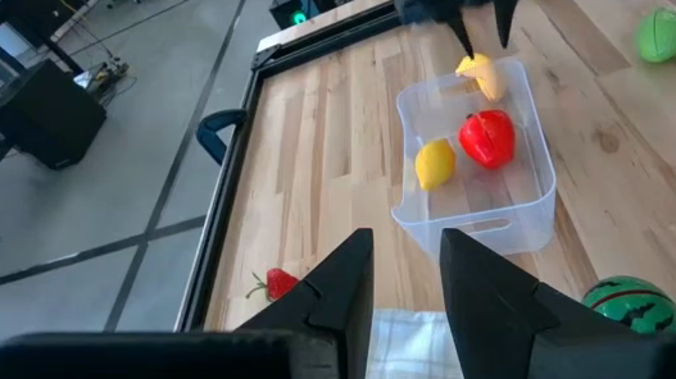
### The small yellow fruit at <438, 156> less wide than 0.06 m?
Yep.

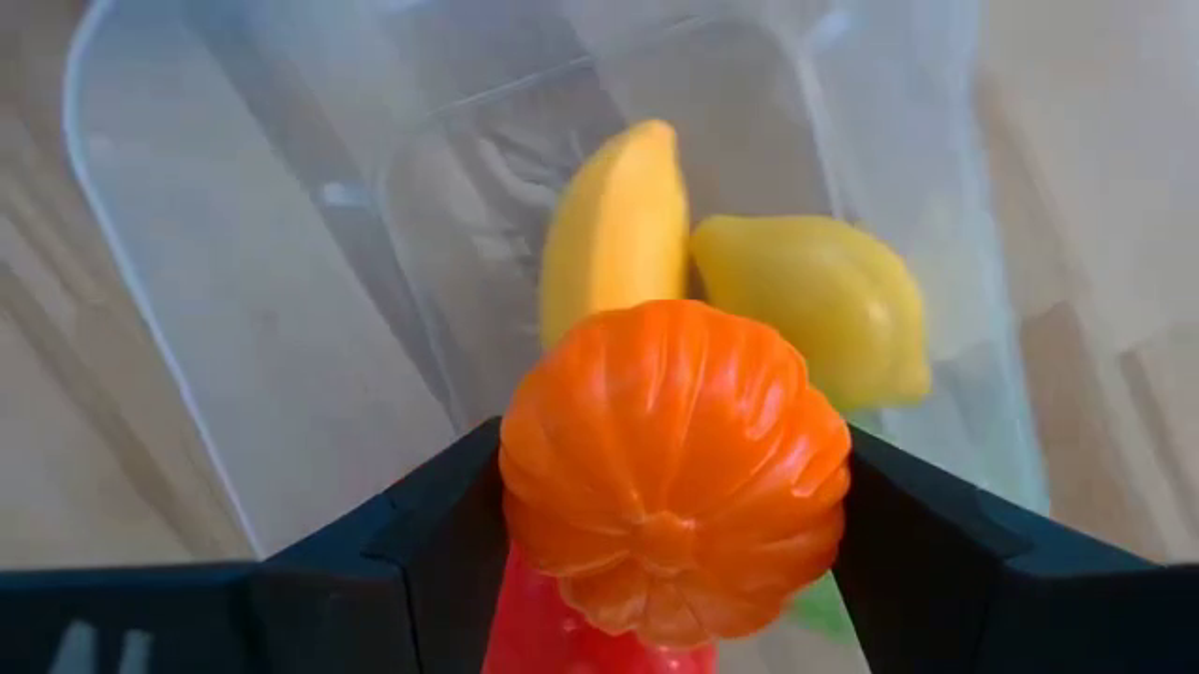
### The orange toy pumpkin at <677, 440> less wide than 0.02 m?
Nope.

